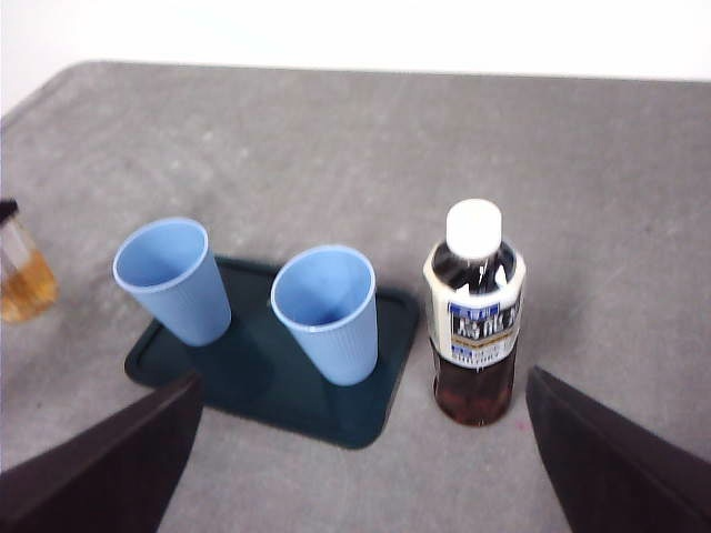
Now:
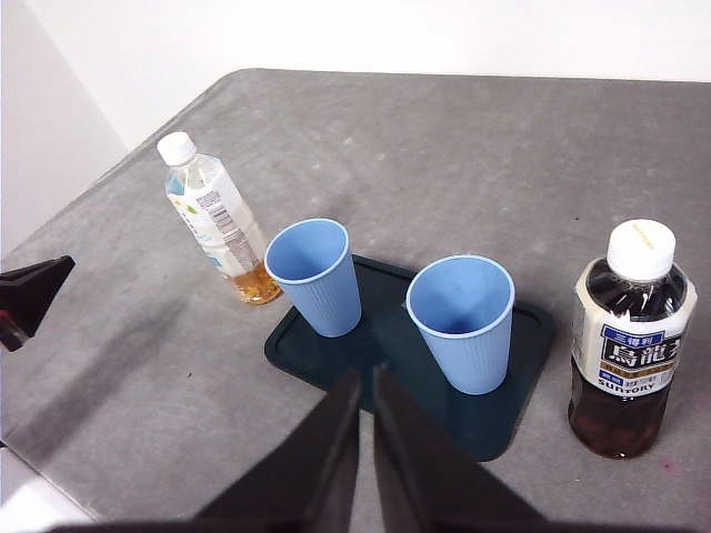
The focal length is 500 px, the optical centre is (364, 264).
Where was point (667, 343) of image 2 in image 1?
[503, 314]
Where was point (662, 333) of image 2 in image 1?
[498, 305]
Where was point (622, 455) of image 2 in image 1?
[482, 423]
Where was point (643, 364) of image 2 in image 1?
[486, 336]
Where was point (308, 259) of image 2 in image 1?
[164, 264]
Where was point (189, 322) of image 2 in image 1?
[34, 346]
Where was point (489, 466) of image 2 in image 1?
[365, 454]
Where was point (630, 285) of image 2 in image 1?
[468, 263]
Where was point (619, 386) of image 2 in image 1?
[469, 359]
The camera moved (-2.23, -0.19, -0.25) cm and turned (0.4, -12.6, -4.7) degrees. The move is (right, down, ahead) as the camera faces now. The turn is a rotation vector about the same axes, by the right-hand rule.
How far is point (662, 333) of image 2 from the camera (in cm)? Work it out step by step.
Same point in image 1: (498, 305)
Lens distortion: small
Without the rotation = (498, 305) rotated by (-0.4, 12.6, 4.7) degrees = (621, 329)
Disparity in x = 621 - 662 = -41 px
Pixels from centre = 621 - 364 = 257 px
Depth = (focal length * move right - pixels from centre * move ahead) / disparity = (500 * (-2.23) - 257 * (-0.25)) / (-41) = (-1115 - (-64.25)) / (-41) = -1050.75 / (-41) = 25.6 cm
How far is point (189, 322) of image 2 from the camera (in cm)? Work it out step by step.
Same point in image 1: (34, 346)
Lens distortion: small
Without the rotation = (34, 346) rotated by (-0.4, 12.6, 4.7) degrees = (169, 320)
Disparity in x = 169 - 189 = -20 px
Pixels from centre = 169 - 364 = -195 px
Depth = (focal length * move right - pixels from centre * move ahead) / disparity = (500 * (-2.23) - (-195) * (-0.25)) / (-20) = (-1115 - 48.75) / (-20) = -1163.75 / (-20) = 58.2 cm
